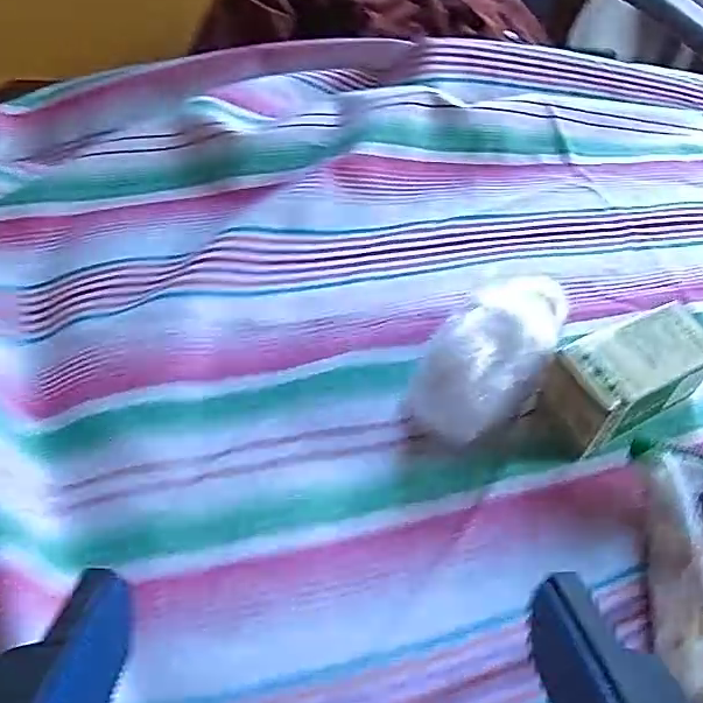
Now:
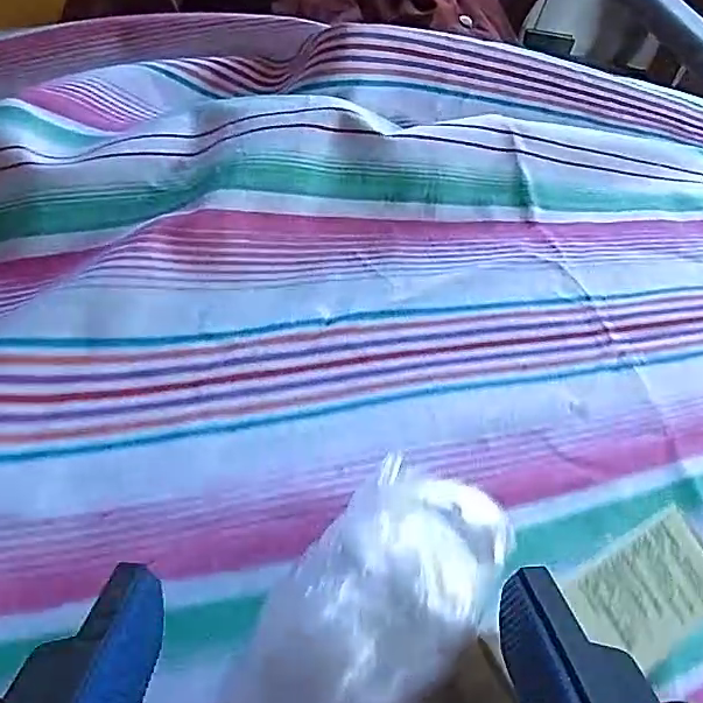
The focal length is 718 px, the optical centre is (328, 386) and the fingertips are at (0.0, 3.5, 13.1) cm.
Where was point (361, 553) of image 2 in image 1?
[481, 302]
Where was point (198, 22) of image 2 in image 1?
[318, 46]
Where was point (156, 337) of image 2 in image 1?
[333, 230]
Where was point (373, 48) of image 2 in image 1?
[446, 55]
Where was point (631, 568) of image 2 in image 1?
[647, 328]
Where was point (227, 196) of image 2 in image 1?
[367, 146]
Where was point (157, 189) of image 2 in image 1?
[319, 145]
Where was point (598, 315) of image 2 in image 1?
[623, 218]
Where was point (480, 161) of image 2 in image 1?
[530, 125]
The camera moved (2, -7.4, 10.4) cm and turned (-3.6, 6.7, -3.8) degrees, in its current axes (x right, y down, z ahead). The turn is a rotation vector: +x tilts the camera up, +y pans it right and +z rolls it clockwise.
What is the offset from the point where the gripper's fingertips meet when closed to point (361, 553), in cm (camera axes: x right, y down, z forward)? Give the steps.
Same point in image 1: (481, 302)
Lens distortion: small
Corrected for the turn = (481, 302) rotated by (3.6, -6.7, 3.8) degrees = (403, 265)
Parallax in y = 265 - 553 = -288 px
Pixels from centre = 265 - 386 = -121 px
Depth = (focal length · move down - pixels from centre · move ahead) / parallax = (718 · (-7.4) - (-121) · 10.4) / (-288) = (-5313.2 - (-1258.4)) / (-288) = -4054.8 / (-288) = 14.1 cm
Right of the camera = (x - centre x) · depth / focal length = (361 - 328) · 14.1 / 718 = 0.6 cm
Down from the camera = (y - centre y) · depth / focal length = (553 - 386) · 14.1 / 718 = 3.3 cm
Offset = (right, down, depth) - fingertips = (0.6, 3.3, 14.1) - (0.0, 3.5, 13.1) = (0.6, -0.2, 1.0) cm
Between the fingers? maybe
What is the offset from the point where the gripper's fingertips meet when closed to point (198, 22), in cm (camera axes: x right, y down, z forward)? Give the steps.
Same point in image 1: (318, 46)
Lens distortion: too large to triangulate
Depth ≈ 28.1 cm
Right of the camera ≈ -5.7 cm
Down from the camera ≈ -15.9 cm
Offset = (right, down, depth) - fingertips = (-5.7, -15.9, 28.1) - (0.0, 3.5, 13.1) = (-5.7, -19.4, 15.0) cm
Between the fingers? no
